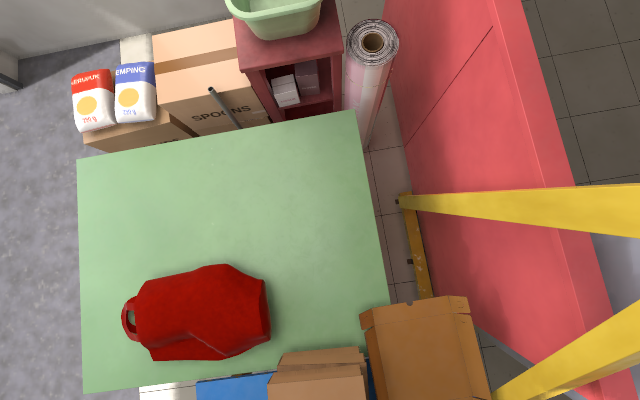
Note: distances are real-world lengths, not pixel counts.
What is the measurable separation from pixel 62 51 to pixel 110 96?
1.411m

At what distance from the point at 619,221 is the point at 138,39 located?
258.9cm

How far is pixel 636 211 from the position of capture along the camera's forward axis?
350 millimetres

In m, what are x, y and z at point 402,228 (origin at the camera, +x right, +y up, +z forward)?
(0.494, -0.171, 1.620)

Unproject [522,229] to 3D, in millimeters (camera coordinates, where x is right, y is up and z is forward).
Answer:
(535, -78, 715)

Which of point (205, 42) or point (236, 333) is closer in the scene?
point (236, 333)

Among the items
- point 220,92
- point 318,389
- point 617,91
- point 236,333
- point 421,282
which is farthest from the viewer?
point 617,91

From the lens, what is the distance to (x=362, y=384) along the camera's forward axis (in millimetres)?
705

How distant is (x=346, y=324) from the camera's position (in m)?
0.916

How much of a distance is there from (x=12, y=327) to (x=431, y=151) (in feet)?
8.916

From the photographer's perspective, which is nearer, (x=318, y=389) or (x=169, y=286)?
(x=318, y=389)

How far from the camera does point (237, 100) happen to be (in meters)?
1.068

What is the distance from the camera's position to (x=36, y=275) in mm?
1754

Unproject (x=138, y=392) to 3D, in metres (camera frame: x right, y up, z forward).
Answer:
(-1.080, -1.145, 1.611)

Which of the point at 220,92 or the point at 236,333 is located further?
the point at 220,92

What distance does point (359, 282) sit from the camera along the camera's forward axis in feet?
3.053

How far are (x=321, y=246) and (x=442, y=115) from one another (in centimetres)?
70.3

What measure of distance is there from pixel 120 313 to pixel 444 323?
1.128m

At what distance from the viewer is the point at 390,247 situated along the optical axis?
1.611m

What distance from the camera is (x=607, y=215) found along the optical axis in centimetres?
38.8

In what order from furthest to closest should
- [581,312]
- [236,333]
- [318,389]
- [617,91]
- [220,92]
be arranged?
[617,91]
[220,92]
[236,333]
[318,389]
[581,312]

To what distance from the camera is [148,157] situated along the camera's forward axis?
1050 millimetres

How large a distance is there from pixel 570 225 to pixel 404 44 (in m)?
1.236
